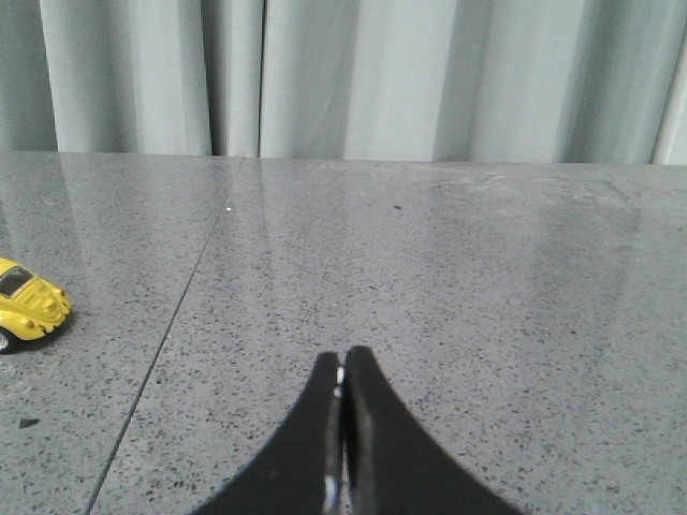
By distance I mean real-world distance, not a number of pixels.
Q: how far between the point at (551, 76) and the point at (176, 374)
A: 58.9 cm
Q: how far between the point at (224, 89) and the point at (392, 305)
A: 42.6 cm
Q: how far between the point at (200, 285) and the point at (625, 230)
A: 37.7 cm
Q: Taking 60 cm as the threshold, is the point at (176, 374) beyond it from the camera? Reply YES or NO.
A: NO
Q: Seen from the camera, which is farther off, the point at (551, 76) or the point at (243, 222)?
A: The point at (551, 76)
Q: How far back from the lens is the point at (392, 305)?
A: 33.7 cm
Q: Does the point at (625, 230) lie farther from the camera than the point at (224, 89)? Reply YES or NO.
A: NO
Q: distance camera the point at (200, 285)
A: 35.1 cm
